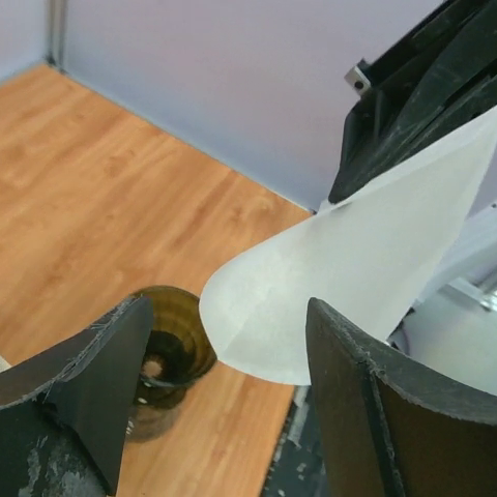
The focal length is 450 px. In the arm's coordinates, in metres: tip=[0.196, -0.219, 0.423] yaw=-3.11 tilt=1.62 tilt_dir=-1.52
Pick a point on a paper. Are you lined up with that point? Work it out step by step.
Paper: at (355, 258)
Where the gripper would land if it went straight down: below the picture
Gap right in the picture ~ 0.051 m
Gap up in the picture ~ 0.027 m
Picture right, in the arm's axes = (cos(yaw), sin(yaw)) = (cos(-3.11), sin(-3.11)) = (-1.000, -0.032)
Picture up, in the arm's axes = (-sin(yaw), cos(yaw)) = (0.032, -1.000)
Move = gap right * picture right + gap up * picture up = 0.051 * (-1.000, -0.032) + 0.027 * (0.032, -1.000) = (-0.050, -0.029) m
Goal = tip + move = (0.196, -0.219) + (-0.050, -0.029) = (0.146, -0.248) m
Distance to move = sqrt((-0.050)**2 + (-0.029)**2) = 0.058 m
Lined up (within 0.02 m)? 0.058 >= 0.02, so no
